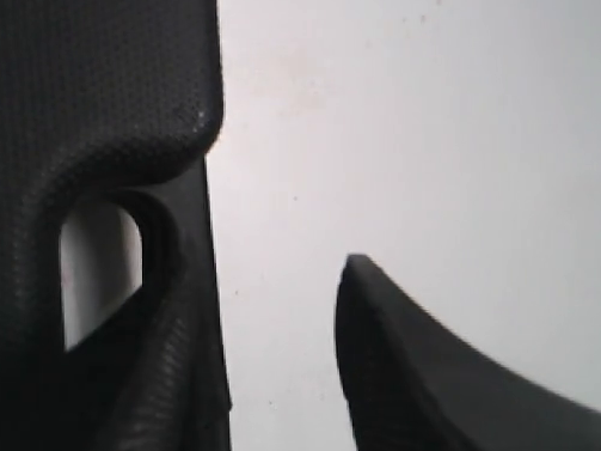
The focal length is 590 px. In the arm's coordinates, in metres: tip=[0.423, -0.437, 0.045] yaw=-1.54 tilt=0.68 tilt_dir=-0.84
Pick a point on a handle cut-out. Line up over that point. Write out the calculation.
Handle cut-out: at (96, 269)
Spot straight below the gripper: (147, 280)
Offset right in the image: about -0.018 m
Offset up in the image: about 0.006 m
Image right, in the arm's axes = (cos(yaw), sin(yaw)) = (cos(-1.54), sin(-1.54)) = (0.031, -1.000)
Image up, in the arm's axes = (-sin(yaw), cos(yaw)) = (1.000, 0.031)
Move = offset right * image right + offset up * image up = -0.018 * (0.031, -1.000) + 0.006 * (1.000, 0.031) = (0.005, 0.018) m
Goal = tip + move = (0.423, -0.437) + (0.005, 0.018) = (0.428, -0.419) m
Distance to move = sqrt(0.005^2 + 0.018^2) = 0.019 m
Lined up before moving (within 0.02 m)? 0.019 < 0.02, so yes
